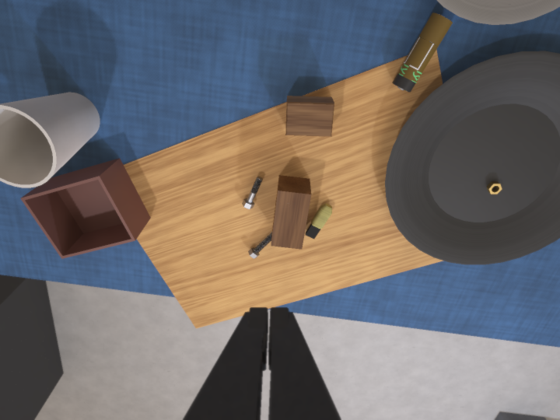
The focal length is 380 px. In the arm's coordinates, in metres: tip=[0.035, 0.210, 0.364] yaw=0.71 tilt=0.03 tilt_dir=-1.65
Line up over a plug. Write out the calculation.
Plug: pixel (319, 220)
Spot straight below the gripper: (285, 98)
Offset right in the image ≈ 0.041 m
Offset up in the image ≈ -0.142 m
Image right, in the arm's axes = (cos(yaw), sin(yaw)) = (cos(0.71), sin(0.71)) = (0.758, 0.652)
Image up, in the arm's axes = (-sin(yaw), cos(yaw)) = (-0.652, 0.758)
Move = offset right · image right + offset up · image up = 0.041 · (0.758, 0.652) + (-0.142) · (-0.652, 0.758) = (0.124, -0.081) m
New position = tip + move = (0.035, 0.210) + (0.124, -0.081) = (0.159, 0.129) m
Length of the move = √(0.124² + (-0.081)²) = 0.148 m
Lined up before moving (within 0.02 m)? 0.148 ≥ 0.02, so no
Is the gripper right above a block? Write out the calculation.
Block: pixel (309, 116)
Spot straight below the gripper: (285, 98)
Offset right in the image ≈ 0.025 m
Offset up in the image ≈ -0.011 m
Image right, in the arm's axes = (cos(yaw), sin(yaw)) = (cos(0.71), sin(0.71)) = (0.758, 0.652)
Image up, in the arm's axes = (-sin(yaw), cos(yaw)) = (-0.652, 0.758)
Move = offset right · image right + offset up · image up = 0.025 · (0.758, 0.652) + (-0.011) · (-0.652, 0.758) = (0.026, 0.008) m
New position = tip + move = (0.035, 0.210) + (0.026, 0.008) = (0.061, 0.218) m
Length of the move = √(0.026² + 0.008²) = 0.027 m
Lined up (within 0.02 m)? 0.027 ≥ 0.02, so no
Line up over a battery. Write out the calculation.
Battery: pixel (421, 51)
Spot straight below the gripper: (285, 98)
Offset right in the image ≈ 0.130 m
Offset up in the image ≈ 0.048 m
Image right, in the arm's axes = (cos(yaw), sin(yaw)) = (cos(0.71), sin(0.71)) = (0.758, 0.652)
Image up, in the arm's axes = (-sin(yaw), cos(yaw)) = (-0.652, 0.758)
Move = offset right · image right + offset up · image up = 0.130 · (0.758, 0.652) + 0.048 · (-0.652, 0.758) = (0.067, 0.121) m
New position = tip + move = (0.035, 0.210) + (0.067, 0.121) = (0.102, 0.331) m
Length of the move = √(0.067² + 0.121²) = 0.138 m
Lined up before moving (within 0.02 m)? 0.138 ≥ 0.02, so no
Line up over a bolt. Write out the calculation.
Bolt: pixel (252, 194)
Spot straight below the gripper: (285, 98)
Offset right in the image ≈ -0.040 m
Offset up in the image ≈ -0.109 m
Image right, in the arm's axes = (cos(yaw), sin(yaw)) = (cos(0.71), sin(0.71)) = (0.758, 0.652)
Image up, in the arm's axes = (-sin(yaw), cos(yaw)) = (-0.652, 0.758)
Move = offset right · image right + offset up · image up = -0.040 · (0.758, 0.652) + (-0.109) · (-0.652, 0.758) = (0.041, -0.109) m
New position = tip + move = (0.035, 0.210) + (0.041, -0.109) = (0.076, 0.101) m
Length of the move = √(0.041² + (-0.109)²) = 0.116 m
Lined up before moving (within 0.02 m)? 0.116 ≥ 0.02, so no
